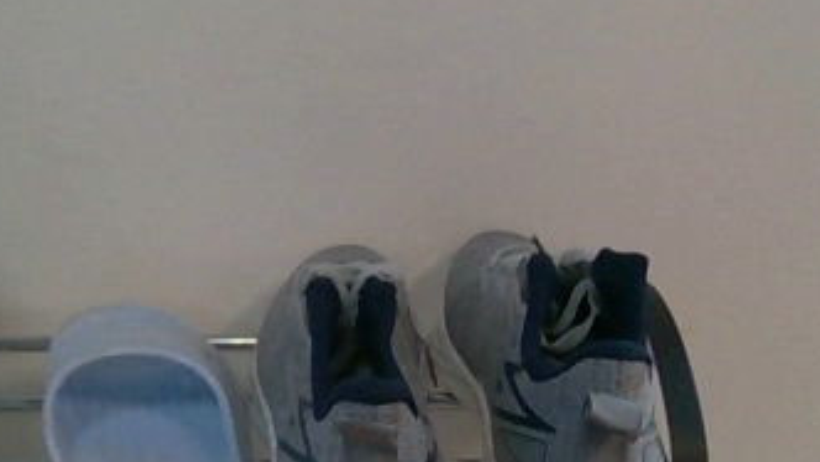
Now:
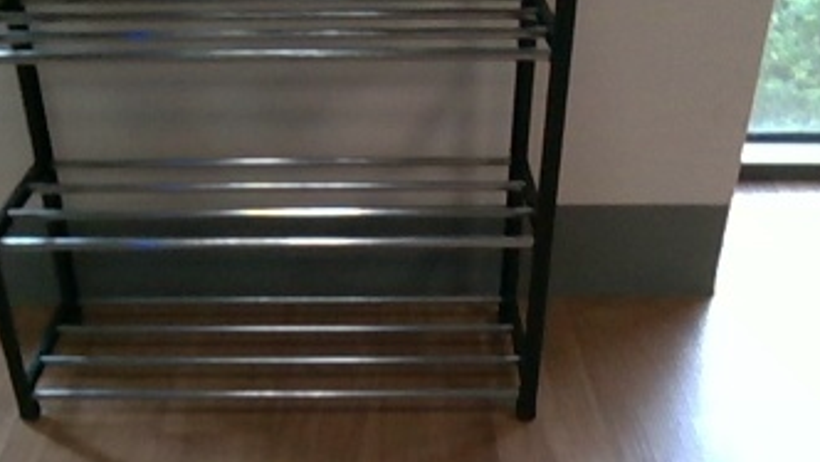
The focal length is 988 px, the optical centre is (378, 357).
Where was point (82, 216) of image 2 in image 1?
hidden
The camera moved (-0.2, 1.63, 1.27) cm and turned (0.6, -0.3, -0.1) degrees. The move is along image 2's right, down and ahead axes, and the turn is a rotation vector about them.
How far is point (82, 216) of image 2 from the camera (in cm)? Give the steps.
In image 1: hidden, so can't triangulate
Estimated depth ≈ 114.7 cm
